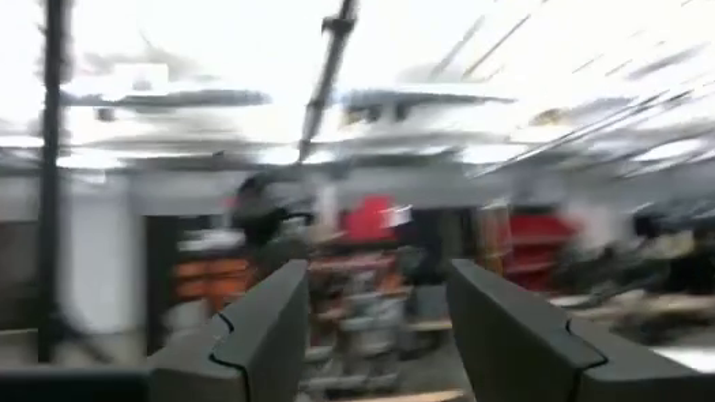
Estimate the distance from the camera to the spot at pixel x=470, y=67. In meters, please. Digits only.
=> 4.15
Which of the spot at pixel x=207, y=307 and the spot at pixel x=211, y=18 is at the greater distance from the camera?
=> spot at pixel x=211, y=18
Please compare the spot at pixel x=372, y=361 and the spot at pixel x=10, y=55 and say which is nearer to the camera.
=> spot at pixel x=372, y=361
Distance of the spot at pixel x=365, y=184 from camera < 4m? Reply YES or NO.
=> NO
